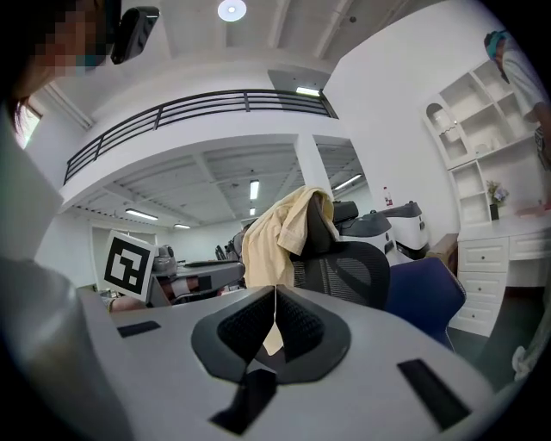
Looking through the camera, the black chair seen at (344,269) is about 25.4 centimeters away.
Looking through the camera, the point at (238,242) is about 193.7 centimeters away.
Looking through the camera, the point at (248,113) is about 150.7 centimeters away.
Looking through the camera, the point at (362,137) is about 157.5 centimeters away.
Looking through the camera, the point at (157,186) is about 211.5 centimeters away.
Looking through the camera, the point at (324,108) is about 206.7 centimeters away.
